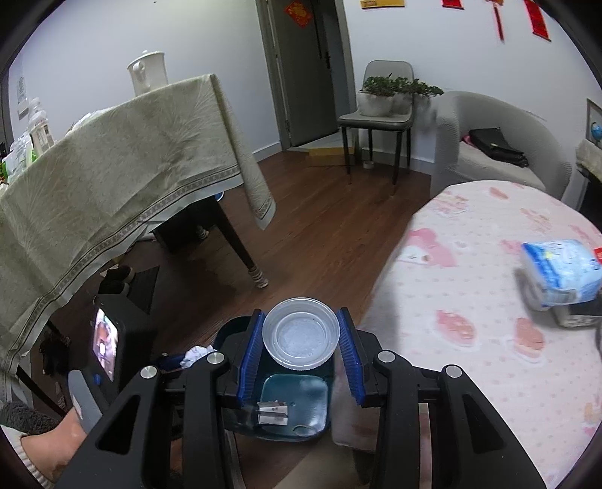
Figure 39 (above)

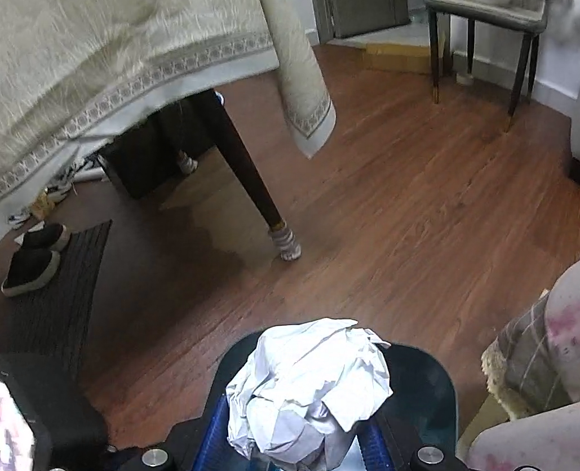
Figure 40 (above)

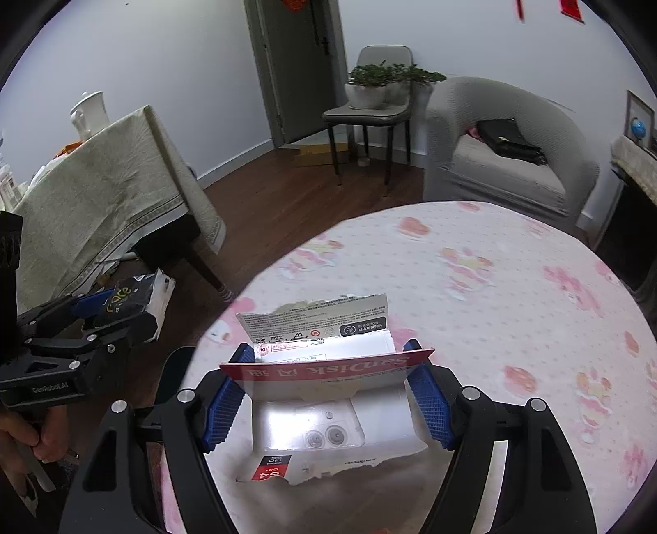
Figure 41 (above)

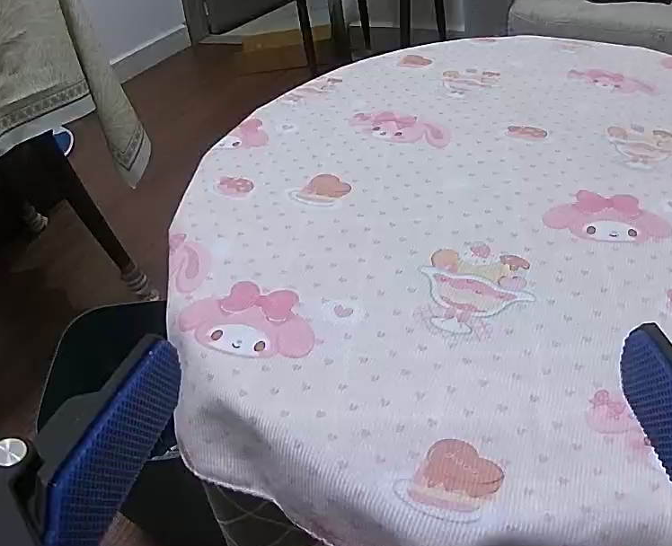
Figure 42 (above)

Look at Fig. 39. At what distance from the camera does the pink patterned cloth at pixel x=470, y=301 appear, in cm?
12.0
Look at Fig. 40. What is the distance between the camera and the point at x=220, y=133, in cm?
53.3
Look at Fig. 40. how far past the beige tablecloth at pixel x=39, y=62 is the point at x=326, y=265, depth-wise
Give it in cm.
48.5
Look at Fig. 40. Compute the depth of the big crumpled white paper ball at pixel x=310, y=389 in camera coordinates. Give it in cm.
8.4
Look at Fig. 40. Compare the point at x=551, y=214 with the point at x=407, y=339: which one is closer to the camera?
point at x=407, y=339
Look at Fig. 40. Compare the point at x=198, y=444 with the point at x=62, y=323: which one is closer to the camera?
point at x=198, y=444
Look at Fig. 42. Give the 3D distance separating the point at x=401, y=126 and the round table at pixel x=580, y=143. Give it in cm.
12.9
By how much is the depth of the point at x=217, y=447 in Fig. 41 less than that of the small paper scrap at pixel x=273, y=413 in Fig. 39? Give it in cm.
37.6
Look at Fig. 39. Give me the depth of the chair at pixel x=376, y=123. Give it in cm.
104.5
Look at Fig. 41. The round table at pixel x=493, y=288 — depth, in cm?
17.4
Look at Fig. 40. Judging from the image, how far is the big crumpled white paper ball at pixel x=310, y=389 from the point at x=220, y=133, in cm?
50.7
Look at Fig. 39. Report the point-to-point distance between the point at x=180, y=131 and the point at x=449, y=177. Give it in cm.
100.5
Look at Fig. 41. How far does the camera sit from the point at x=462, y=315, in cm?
16.3
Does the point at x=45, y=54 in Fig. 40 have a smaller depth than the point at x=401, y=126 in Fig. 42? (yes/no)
Yes
